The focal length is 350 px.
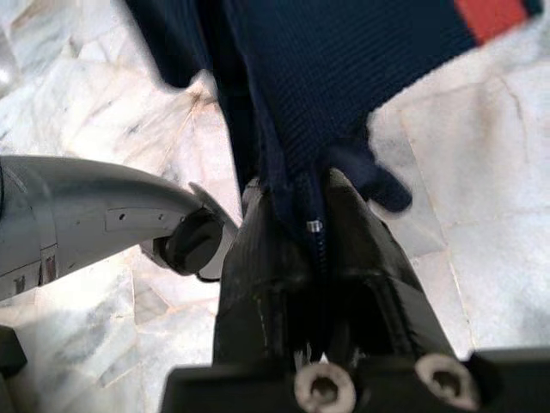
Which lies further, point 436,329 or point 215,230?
point 215,230

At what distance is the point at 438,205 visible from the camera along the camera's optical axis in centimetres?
73.6

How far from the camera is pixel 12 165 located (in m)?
0.208

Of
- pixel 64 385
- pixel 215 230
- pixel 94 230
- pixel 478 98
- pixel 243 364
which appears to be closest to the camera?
pixel 243 364

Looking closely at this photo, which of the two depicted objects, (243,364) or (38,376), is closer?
(243,364)

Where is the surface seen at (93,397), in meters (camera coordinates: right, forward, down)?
(-0.470, 0.896, 0.515)

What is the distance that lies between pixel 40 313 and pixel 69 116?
60.6 centimetres

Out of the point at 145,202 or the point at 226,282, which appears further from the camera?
the point at 145,202

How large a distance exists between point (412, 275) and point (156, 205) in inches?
10.72

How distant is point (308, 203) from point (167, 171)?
0.881m

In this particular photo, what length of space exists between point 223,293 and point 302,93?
41 mm

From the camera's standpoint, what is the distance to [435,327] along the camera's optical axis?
7.1 cm

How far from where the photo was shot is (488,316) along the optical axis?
2.071ft

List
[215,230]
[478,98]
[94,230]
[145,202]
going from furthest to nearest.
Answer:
[478,98]
[215,230]
[145,202]
[94,230]

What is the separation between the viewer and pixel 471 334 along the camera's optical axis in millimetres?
633

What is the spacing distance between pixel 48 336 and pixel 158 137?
675 millimetres

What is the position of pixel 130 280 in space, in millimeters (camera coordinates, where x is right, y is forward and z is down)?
(-390, 941, 219)

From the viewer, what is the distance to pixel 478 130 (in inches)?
29.30

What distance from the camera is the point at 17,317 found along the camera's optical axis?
3.557ft

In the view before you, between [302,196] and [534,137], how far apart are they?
2.707 ft

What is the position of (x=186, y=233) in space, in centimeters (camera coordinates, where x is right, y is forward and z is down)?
(-8.6, 34.4, 3.2)

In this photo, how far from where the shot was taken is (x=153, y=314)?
2.938 ft

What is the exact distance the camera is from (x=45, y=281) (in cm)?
22.8
